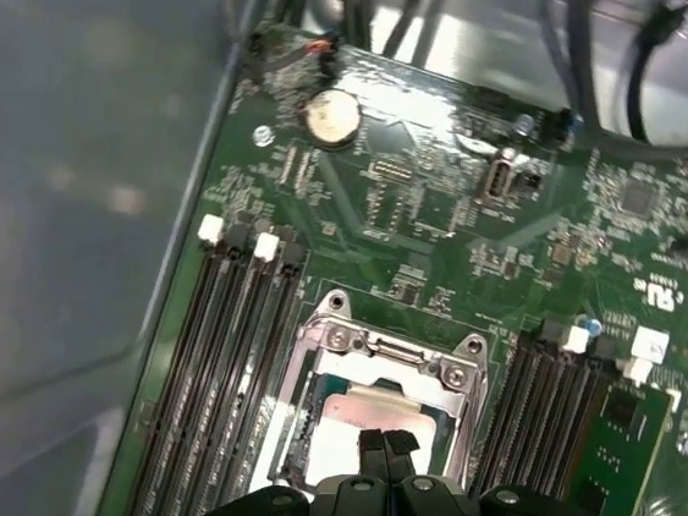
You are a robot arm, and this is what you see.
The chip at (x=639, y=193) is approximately 1.2 cm in width.
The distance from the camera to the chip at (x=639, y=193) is 18.9 cm.
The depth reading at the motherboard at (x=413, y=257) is 18.7 cm.
